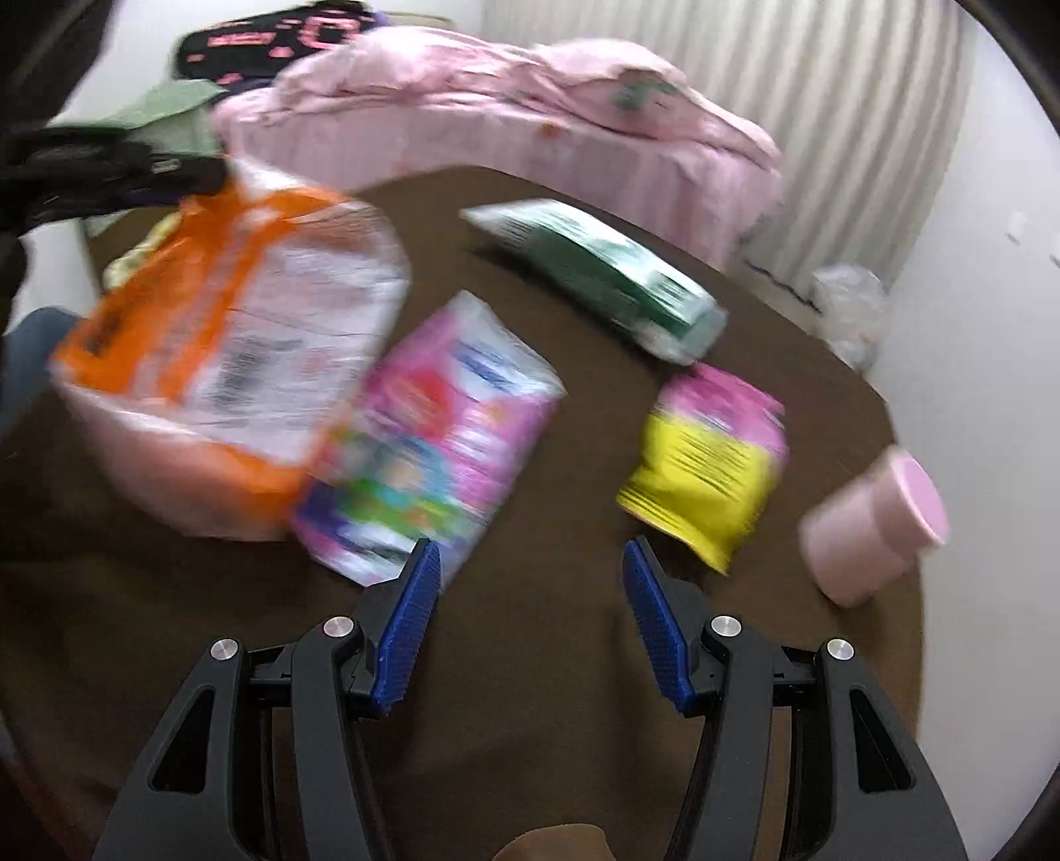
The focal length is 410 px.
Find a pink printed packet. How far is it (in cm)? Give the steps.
Position in the image: (430, 436)
Opposite edges: (358, 408), (510, 492)
Span in pixels = √((510 − 358)² + (492 − 408)²) = 174 px
True span ≈ 6.6 cm
Depth = focal length × true span / span in pixels = 410 × 6.6 / 174 = 15.6 cm
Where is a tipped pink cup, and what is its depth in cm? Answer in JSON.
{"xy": [876, 524], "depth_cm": 12.9}
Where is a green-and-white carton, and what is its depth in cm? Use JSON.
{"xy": [595, 272], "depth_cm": 22.3}
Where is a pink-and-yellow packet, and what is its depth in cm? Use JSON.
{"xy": [711, 465], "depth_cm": 15.1}
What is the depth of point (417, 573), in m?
0.10
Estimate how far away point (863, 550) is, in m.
0.14
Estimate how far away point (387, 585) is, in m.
0.09
